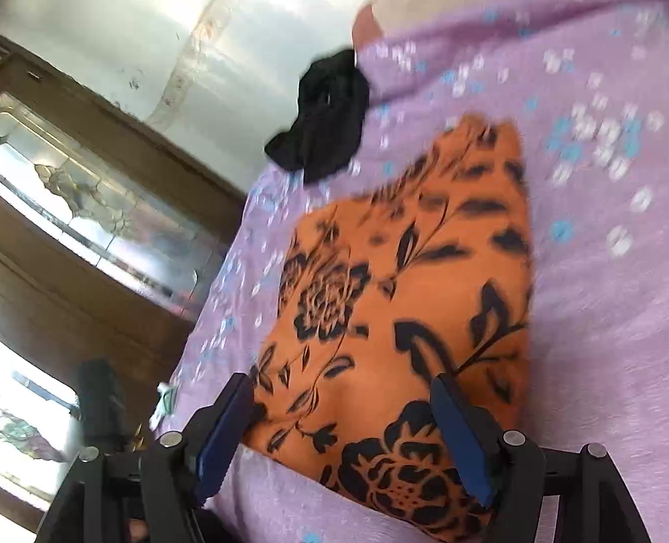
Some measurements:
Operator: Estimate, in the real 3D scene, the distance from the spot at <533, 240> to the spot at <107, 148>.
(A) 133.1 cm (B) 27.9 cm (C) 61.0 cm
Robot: A
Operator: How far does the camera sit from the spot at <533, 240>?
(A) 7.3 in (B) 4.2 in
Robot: A
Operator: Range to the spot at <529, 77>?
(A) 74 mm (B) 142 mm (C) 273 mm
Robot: C
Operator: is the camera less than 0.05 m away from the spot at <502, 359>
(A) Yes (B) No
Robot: B
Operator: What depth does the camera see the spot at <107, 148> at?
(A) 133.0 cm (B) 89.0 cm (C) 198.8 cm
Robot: B
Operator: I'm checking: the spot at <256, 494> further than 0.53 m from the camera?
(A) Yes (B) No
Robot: B
